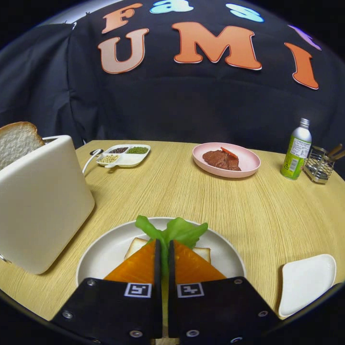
* **deeper of the green-labelled bottle at pixel (297, 150) and the round white plate at pixel (104, 256):** green-labelled bottle
* **Distance (the green-labelled bottle at pixel (297, 150), the round wooden table at pixel (267, 211)) (millimeters):** 223
* **foreground pick, the round wooden table at pixel (267, 211) vs the spot at pixel (64, 228):** spot at pixel (64, 228)
* **the spot at pixel (163, 102) observed depth (millimeters):** 651
* **farther from lens, the spot at pixel (288, 180) or the spot at pixel (162, 203):** spot at pixel (288, 180)
